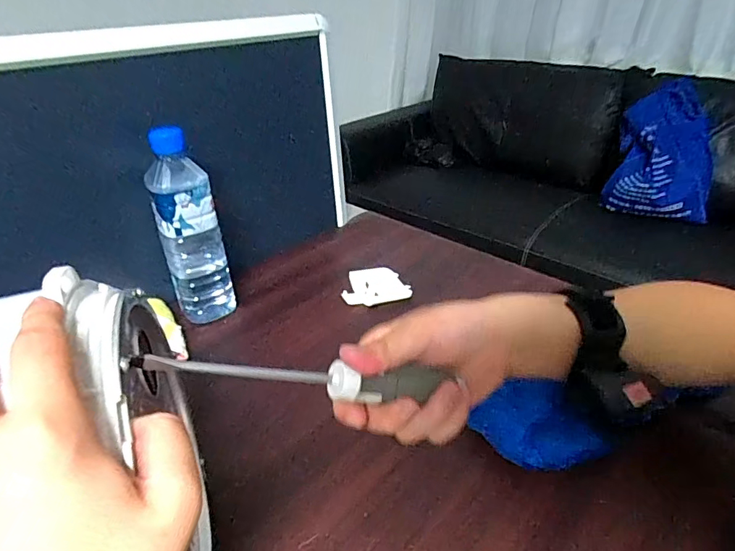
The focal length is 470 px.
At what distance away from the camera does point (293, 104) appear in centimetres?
62.5

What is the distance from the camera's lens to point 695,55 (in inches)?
64.71

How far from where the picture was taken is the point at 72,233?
502 millimetres

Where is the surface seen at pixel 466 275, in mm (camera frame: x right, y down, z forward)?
(133, 1, 627)

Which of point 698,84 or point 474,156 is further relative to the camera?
point 474,156

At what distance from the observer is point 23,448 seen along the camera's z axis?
143 millimetres

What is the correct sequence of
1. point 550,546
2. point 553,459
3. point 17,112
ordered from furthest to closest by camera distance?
1. point 17,112
2. point 553,459
3. point 550,546

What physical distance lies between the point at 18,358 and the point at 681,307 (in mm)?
403

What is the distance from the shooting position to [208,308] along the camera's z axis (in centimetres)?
56.3

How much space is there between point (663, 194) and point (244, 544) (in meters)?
1.60

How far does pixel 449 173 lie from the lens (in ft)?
6.92

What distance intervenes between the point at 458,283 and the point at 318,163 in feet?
0.87

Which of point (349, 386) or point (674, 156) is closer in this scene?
point (349, 386)

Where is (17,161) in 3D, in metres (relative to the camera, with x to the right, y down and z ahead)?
(-0.335, -0.109, 0.455)

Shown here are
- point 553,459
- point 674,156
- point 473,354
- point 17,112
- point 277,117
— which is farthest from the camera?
point 674,156

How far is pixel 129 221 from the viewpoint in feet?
1.78

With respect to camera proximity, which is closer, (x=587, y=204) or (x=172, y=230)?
(x=172, y=230)

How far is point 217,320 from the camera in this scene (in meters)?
0.56

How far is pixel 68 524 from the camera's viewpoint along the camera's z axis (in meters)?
0.14

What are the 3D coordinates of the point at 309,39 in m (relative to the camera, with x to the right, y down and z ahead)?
(-0.075, -0.302, 0.607)

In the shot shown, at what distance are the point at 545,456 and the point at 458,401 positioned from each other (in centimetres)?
14.1

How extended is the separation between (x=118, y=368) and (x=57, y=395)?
4.2 centimetres

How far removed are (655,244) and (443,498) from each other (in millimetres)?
1464
